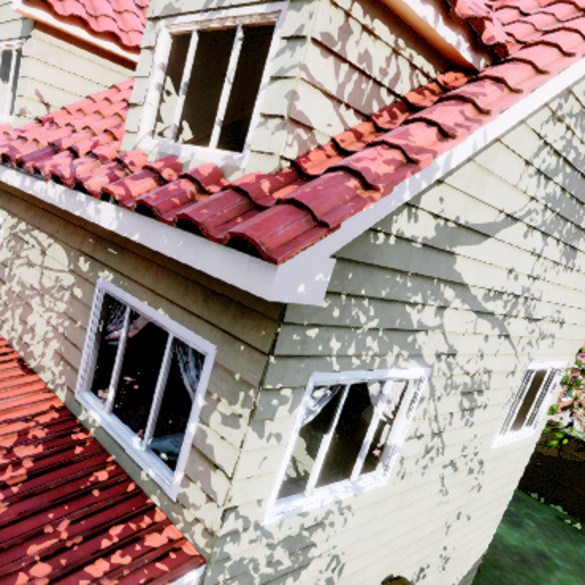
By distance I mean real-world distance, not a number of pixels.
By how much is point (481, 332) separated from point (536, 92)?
8.52ft

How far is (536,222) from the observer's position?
240 inches

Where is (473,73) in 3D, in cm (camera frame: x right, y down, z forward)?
(150, -185, 484)

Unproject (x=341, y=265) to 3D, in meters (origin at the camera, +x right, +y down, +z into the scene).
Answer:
(0.33, -0.18, 3.77)

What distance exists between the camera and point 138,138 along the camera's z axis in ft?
15.6

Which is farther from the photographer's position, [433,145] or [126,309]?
[126,309]

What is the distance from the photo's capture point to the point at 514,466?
9.35m

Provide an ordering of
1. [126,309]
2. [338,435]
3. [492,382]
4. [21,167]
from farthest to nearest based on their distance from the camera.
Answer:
1. [338,435]
2. [492,382]
3. [21,167]
4. [126,309]

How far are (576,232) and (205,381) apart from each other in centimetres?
556

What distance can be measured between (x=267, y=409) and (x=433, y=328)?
7.23 ft

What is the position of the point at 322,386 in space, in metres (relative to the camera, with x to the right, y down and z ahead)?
(0.23, 0.81, 4.37)

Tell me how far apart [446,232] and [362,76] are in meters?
1.51

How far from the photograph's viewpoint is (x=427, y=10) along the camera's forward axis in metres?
4.06

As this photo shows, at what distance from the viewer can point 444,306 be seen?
522 cm

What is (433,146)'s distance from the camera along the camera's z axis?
3.70 metres

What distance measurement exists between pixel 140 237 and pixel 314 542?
3.41 meters

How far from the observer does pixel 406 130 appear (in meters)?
3.78

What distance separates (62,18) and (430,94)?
509cm

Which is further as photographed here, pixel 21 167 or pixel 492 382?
pixel 492 382

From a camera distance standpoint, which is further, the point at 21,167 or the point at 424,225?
the point at 21,167

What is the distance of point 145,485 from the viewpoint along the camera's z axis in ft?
14.1

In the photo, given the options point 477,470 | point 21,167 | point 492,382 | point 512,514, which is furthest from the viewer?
point 512,514

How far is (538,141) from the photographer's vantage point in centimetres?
544
